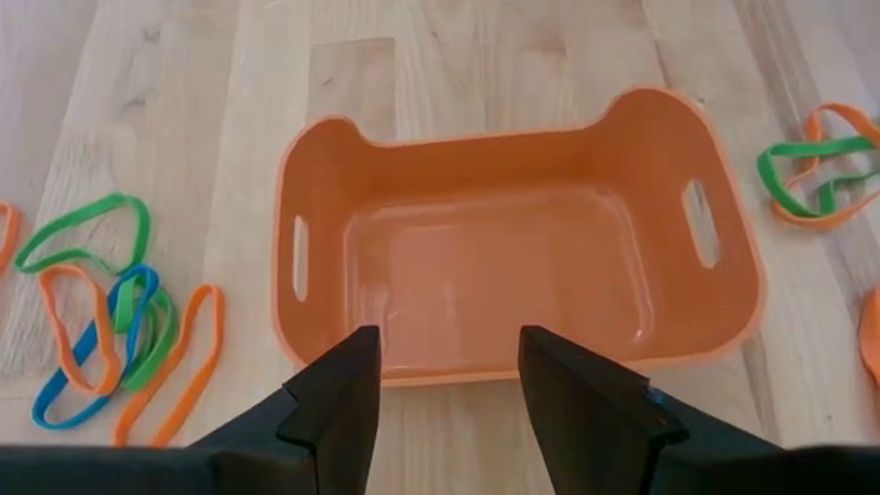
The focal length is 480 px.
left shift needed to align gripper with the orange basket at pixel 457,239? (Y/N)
N

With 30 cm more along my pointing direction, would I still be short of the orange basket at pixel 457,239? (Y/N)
N

